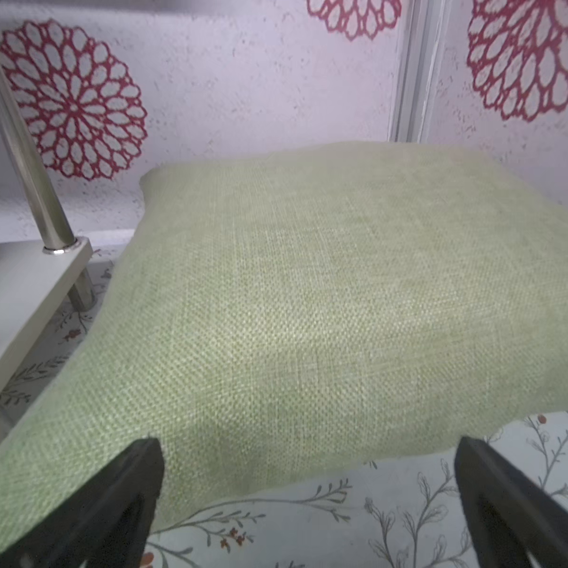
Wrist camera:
Compute the depth of the pillow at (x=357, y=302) in camera coordinates. Measure in cm. Leave out the unit.
15.3

Looking at the wrist camera feed, what's the up/down separation between the pillow and the gripper's pointing line in cm?
1.0 up

